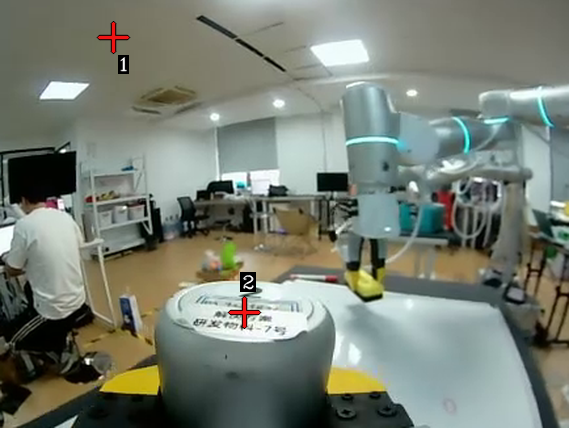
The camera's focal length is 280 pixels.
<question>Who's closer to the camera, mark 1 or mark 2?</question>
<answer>mark 2</answer>
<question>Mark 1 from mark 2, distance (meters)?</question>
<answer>3.01 m</answer>
